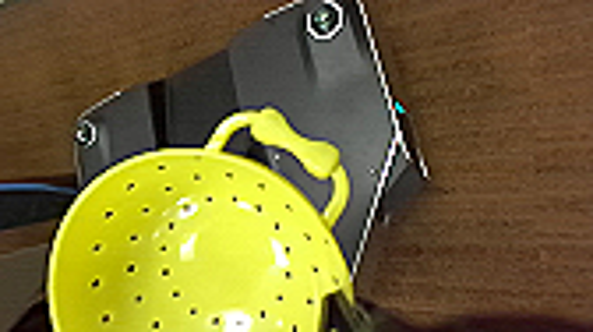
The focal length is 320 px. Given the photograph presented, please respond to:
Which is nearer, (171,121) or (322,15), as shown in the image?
(322,15)

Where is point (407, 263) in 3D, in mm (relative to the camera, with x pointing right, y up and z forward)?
(226, -197, 645)

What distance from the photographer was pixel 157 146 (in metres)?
0.612

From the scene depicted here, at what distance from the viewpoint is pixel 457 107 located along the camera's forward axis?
0.595 metres

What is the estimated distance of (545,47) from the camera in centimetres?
57.8

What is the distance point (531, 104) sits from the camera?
1.909 feet

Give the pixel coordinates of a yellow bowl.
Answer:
[188, 249]

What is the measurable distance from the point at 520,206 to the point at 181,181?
2.134 ft

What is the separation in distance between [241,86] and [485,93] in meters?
0.443

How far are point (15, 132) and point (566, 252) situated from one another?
1621 millimetres

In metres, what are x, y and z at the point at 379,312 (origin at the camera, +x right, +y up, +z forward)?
(0.026, -0.046, 0.100)

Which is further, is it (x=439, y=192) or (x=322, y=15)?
(x=439, y=192)

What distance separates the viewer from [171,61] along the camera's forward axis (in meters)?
0.850

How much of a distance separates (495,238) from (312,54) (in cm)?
48.6

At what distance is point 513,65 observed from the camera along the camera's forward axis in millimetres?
588

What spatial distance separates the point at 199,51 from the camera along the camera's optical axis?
810mm

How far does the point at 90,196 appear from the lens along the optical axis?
12.9 centimetres

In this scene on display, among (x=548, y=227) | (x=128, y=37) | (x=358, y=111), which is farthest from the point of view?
(x=128, y=37)
